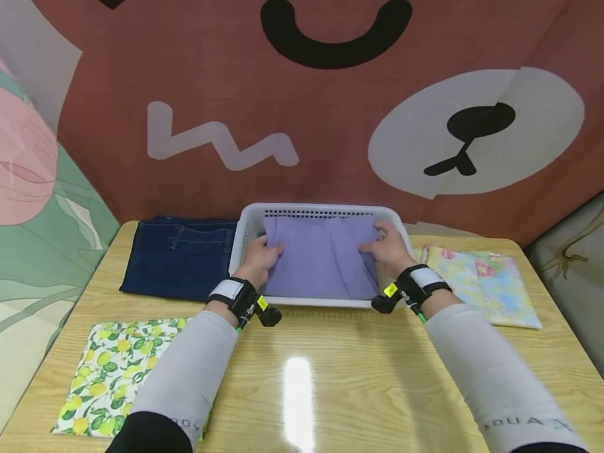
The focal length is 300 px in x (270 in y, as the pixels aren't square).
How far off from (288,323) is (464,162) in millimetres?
477

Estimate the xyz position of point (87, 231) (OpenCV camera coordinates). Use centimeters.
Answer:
(-46.2, 1.2, 60.7)

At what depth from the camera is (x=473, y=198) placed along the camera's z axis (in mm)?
649

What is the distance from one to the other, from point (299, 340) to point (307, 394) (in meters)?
0.097

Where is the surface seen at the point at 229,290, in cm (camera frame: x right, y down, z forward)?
(-10.7, 10.4, 42.8)

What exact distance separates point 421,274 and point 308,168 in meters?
0.292

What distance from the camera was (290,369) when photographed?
1.735 feet

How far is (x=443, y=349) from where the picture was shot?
0.387m

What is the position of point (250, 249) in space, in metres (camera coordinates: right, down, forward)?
(-0.092, 0.046, 0.525)

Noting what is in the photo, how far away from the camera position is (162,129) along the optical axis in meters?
0.523

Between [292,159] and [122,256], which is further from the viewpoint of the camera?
[122,256]

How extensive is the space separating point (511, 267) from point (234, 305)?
61.7 centimetres

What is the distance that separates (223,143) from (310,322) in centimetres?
41.8

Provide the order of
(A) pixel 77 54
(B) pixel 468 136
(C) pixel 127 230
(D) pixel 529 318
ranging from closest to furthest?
(A) pixel 77 54 → (B) pixel 468 136 → (D) pixel 529 318 → (C) pixel 127 230

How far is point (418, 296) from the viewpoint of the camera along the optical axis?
449 millimetres

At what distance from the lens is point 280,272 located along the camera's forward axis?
22.55 inches

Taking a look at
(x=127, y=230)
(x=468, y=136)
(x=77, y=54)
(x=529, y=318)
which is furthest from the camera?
(x=127, y=230)

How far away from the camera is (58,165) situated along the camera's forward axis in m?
0.516

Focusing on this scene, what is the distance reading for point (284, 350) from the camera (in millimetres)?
550

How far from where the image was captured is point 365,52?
0.403 m

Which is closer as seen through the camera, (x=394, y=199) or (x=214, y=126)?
(x=214, y=126)

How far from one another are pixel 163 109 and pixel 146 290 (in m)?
0.393

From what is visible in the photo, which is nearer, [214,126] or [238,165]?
[214,126]
